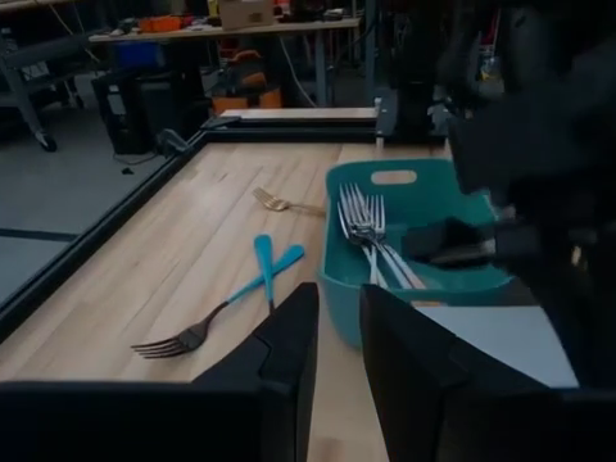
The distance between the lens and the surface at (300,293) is 0.097 m.
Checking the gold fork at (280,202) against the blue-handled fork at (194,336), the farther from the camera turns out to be the gold fork.
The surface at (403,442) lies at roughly 0.075 m from the camera.
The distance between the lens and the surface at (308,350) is 0.073 m.
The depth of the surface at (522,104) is 0.157 m.
